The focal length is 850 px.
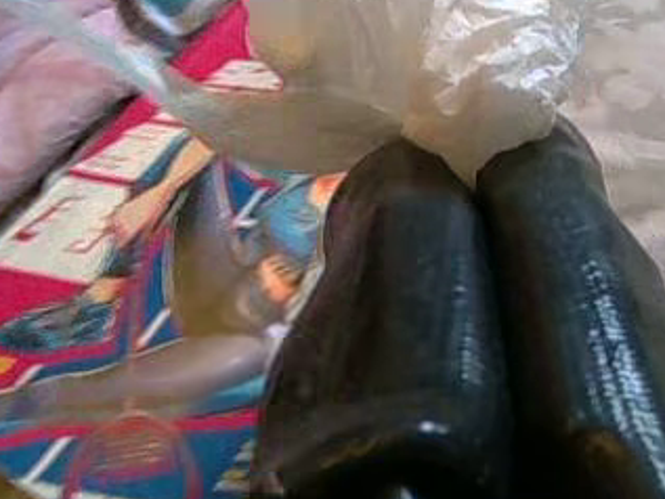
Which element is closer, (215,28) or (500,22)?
(500,22)

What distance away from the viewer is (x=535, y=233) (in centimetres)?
6.3

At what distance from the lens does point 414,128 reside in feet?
0.253

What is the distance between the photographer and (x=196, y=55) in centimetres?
36.1

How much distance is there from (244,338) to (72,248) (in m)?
0.076

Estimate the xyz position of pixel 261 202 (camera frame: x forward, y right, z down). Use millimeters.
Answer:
(318, -26, -18)

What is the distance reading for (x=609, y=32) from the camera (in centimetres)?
34.8

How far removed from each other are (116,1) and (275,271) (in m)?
0.154

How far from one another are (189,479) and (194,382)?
32 mm

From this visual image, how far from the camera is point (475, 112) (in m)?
0.073

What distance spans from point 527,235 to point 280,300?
23.7 centimetres

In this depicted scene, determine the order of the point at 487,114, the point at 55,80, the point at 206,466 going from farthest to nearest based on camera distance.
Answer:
the point at 55,80, the point at 206,466, the point at 487,114

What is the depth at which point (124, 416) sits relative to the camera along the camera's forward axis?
284 millimetres

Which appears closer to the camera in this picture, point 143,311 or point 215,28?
point 143,311

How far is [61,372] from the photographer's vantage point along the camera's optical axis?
296 mm

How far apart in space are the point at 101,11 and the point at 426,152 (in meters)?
0.330

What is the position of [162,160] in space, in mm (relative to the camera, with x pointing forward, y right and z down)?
(334, -65, -35)

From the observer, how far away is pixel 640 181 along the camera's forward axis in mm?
307

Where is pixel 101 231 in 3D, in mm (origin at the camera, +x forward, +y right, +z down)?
(321, -84, -7)

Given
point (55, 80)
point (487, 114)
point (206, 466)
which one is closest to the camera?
point (487, 114)

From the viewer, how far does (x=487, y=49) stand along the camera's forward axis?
0.074 meters

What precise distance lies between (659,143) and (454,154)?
269 mm

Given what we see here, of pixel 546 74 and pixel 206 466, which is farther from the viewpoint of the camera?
pixel 206 466
